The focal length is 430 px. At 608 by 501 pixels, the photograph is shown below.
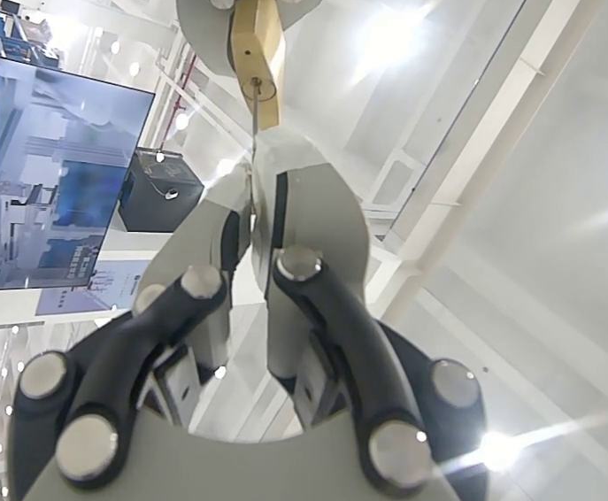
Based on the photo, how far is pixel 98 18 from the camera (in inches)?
150.17

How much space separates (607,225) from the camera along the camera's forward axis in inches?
116.41

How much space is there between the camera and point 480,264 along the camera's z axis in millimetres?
3591

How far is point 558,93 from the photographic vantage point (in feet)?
9.79

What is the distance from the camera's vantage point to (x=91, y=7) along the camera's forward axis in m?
3.71

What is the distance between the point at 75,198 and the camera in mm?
2173

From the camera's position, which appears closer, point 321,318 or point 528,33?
point 321,318

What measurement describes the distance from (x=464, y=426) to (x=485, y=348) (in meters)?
4.10

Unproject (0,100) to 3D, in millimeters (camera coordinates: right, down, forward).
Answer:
(-1309, -630, 1588)

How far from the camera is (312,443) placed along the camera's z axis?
0.226ft

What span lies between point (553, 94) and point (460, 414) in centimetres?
355.9

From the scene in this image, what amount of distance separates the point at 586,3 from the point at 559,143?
910 mm

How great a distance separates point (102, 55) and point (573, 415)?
5.59m

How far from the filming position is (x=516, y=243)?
338.3cm

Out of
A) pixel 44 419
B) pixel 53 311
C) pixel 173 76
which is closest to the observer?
pixel 44 419

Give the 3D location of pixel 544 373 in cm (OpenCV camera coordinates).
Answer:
(179.6, 89.2, 366.1)

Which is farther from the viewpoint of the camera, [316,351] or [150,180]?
[150,180]

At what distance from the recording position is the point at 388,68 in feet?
11.54

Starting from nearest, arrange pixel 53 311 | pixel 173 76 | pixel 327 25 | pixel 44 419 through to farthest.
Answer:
1. pixel 44 419
2. pixel 53 311
3. pixel 327 25
4. pixel 173 76

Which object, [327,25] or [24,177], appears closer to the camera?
[24,177]

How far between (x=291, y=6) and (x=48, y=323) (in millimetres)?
3980

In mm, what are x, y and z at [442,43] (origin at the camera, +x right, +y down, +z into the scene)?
(1102, -1569, 3200)

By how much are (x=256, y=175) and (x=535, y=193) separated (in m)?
3.54
